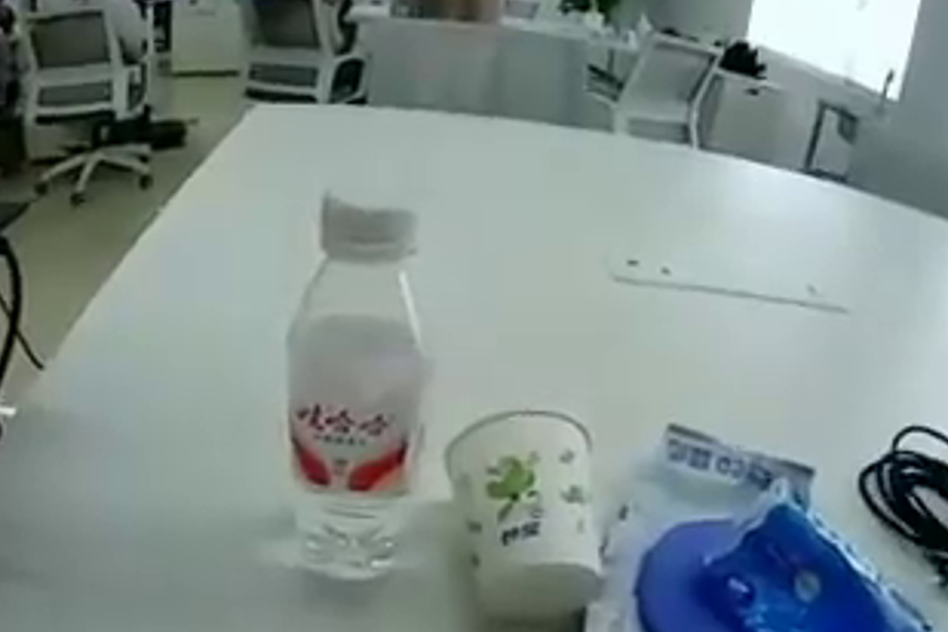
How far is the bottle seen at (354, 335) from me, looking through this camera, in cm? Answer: around 21 centimetres
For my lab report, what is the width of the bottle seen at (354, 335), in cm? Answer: around 5 centimetres
